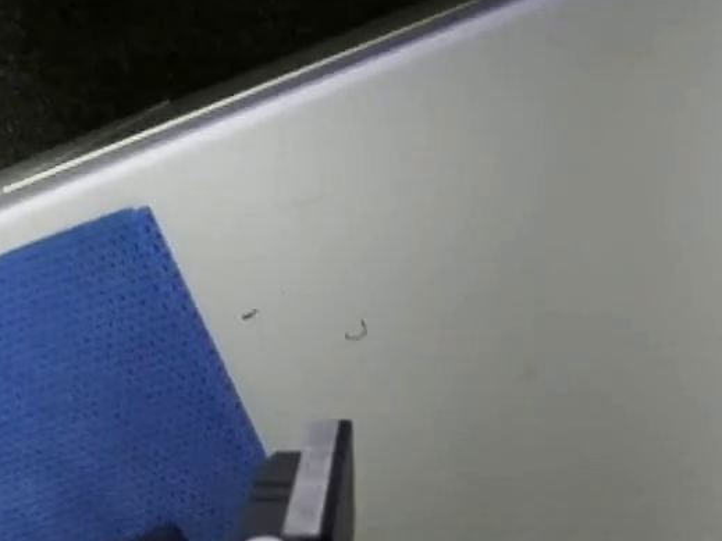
[request] Find the distance between the counter at 586,257 and the camera. Answer in m.
[reply] 0.31 m
[request] The surface at 284,499 — depth in m?
[reply] 0.13 m
[request] Estimate the camera's range to the surface at 646,118. Answer in m.
[reply] 0.30 m
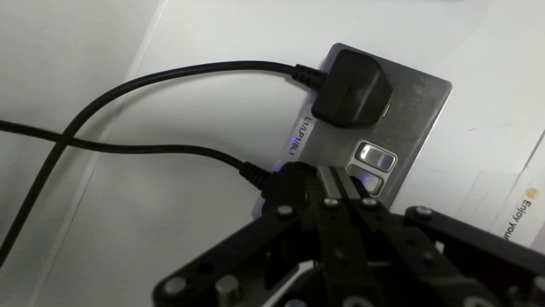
[request] Find the distance between the surface at 43,46 and the camera. Answer in m.
[reply] 0.22 m
[request] The surface at 65,69 — depth in m?
[reply] 0.24 m
[request] Estimate the camera's range to the metal wall socket plate at 415,93. Answer in m.
[reply] 0.21 m
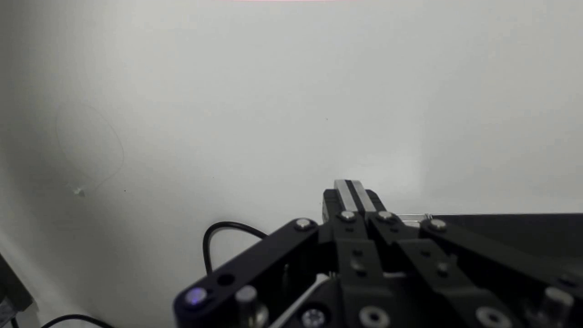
[request] Find the distance between the surface at 14,148 and the camera. Answer in m.
[reply] 0.37 m
[request] The surface at 324,30 — depth in m?
[reply] 0.26 m
[request] Estimate the camera's range to the surface at 68,15. Answer in m.
[reply] 0.29 m
